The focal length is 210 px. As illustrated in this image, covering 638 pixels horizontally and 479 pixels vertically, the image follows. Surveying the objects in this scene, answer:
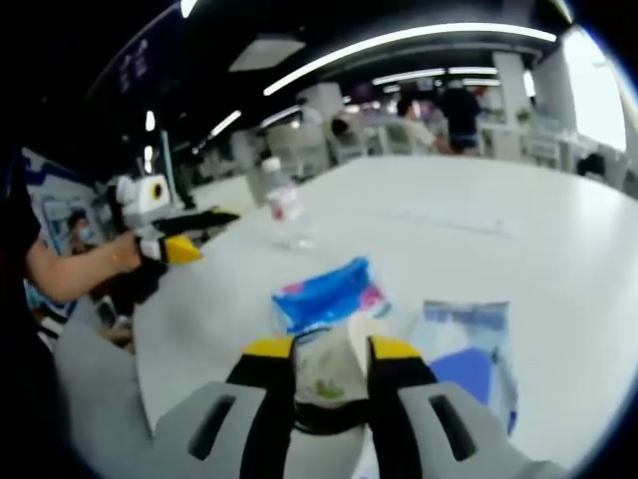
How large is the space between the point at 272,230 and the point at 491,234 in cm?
49.2

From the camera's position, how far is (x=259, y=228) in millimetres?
569

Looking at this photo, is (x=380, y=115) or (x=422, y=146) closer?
(x=422, y=146)

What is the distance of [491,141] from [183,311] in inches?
125.29

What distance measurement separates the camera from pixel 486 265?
237 millimetres

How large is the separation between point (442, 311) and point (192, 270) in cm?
53.4

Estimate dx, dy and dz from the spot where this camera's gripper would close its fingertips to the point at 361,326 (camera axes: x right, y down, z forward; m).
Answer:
(0.011, 0.000, 0.005)

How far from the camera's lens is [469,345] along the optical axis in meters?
0.15

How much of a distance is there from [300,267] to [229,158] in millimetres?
5285

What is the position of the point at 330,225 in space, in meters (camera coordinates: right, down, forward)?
(0.005, -0.040, 0.468)

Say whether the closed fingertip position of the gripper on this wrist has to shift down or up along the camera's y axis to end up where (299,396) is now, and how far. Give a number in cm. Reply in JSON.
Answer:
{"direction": "down", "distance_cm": 6.9}

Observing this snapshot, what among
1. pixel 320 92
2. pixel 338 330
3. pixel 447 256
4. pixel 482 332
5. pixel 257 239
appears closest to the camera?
pixel 338 330

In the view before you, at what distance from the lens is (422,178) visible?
59.1cm

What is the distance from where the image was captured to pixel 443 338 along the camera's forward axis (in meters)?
0.17

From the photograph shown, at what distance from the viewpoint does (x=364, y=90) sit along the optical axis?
2.87m

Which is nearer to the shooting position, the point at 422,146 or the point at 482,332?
the point at 482,332

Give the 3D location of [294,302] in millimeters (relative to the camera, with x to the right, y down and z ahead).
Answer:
(-40, 71, 245)

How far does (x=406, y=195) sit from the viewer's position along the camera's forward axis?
50.8 centimetres

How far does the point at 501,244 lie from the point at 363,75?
5267 mm

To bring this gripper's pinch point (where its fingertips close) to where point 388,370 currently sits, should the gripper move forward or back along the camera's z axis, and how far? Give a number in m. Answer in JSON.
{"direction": "back", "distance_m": 0.054}

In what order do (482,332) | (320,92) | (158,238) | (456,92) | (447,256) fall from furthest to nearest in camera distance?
(320,92) > (456,92) > (447,256) > (158,238) > (482,332)

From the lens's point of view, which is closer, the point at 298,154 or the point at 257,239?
the point at 257,239

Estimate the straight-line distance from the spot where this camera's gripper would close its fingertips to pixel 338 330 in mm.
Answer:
9

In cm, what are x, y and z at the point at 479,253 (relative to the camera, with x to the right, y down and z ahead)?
(22.9, 1.6, 26.0)

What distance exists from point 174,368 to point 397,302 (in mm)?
331

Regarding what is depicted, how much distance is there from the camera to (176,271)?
1.580 feet

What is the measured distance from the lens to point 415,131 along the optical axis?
1.92 meters
